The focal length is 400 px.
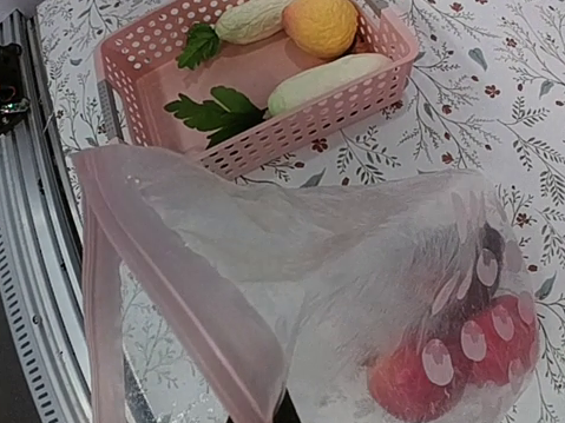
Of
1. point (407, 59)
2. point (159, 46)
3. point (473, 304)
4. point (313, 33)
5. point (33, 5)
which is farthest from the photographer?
point (33, 5)

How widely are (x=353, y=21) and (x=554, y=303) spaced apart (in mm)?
339

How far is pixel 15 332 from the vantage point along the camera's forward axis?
1.321ft

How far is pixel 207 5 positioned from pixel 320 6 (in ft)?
0.458

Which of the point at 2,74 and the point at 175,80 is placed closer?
the point at 175,80

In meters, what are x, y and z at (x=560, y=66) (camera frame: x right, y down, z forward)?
(0.329, -0.162, 0.372)

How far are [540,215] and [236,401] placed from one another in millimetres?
369

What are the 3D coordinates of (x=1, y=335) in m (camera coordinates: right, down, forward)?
(-0.351, 0.163, 0.406)

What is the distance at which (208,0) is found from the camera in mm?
410

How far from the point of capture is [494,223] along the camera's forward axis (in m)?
0.328

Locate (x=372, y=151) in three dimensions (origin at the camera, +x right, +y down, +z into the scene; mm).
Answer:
(89, -59, 388)

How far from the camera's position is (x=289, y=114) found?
0.326 m

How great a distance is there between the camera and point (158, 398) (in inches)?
14.01

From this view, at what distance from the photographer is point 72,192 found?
0.445 metres

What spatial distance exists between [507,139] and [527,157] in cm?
2.8

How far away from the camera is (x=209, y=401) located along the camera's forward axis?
34.8 cm

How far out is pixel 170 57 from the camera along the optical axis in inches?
18.10

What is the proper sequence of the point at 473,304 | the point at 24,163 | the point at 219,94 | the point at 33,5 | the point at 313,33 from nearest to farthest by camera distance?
the point at 473,304 → the point at 219,94 → the point at 313,33 → the point at 24,163 → the point at 33,5

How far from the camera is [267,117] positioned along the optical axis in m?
0.378

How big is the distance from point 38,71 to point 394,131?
0.537 metres

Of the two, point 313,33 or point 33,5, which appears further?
point 33,5

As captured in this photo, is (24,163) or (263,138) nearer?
(263,138)

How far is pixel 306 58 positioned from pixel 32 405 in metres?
0.519
